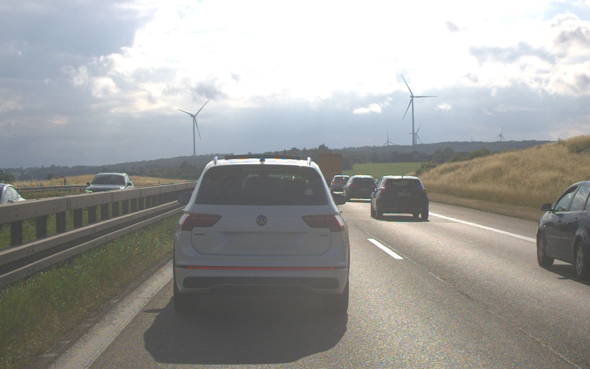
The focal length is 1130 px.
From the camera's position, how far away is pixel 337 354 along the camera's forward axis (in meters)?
9.51

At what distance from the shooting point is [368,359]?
361 inches

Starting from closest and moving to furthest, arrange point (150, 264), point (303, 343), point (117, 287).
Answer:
point (303, 343) < point (117, 287) < point (150, 264)

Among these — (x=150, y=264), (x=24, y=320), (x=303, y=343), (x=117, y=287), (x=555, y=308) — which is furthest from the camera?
(x=150, y=264)

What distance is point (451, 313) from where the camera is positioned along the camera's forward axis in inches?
481

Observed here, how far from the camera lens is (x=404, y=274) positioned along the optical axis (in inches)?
662

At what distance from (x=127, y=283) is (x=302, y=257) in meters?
4.52

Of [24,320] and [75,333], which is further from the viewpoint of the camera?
[75,333]

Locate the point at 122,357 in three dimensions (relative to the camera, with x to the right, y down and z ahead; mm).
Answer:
(-1419, 1413, 9284)

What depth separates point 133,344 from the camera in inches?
389

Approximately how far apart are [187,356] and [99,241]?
6.05m

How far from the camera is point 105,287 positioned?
13.2m

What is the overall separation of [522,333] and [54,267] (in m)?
5.02

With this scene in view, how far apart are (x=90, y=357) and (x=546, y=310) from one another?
5540mm

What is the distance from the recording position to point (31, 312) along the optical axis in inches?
372

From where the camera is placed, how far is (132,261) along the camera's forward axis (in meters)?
15.9

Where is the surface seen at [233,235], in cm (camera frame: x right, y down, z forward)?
(-58, 49, 1075)

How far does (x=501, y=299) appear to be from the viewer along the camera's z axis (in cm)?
1360

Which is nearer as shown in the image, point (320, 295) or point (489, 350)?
point (489, 350)

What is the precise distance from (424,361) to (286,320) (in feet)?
8.39

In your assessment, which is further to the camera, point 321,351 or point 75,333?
point 75,333

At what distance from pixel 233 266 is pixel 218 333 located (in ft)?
2.12

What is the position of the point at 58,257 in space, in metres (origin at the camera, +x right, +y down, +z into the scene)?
(-2.65, 0.81, 12.66)
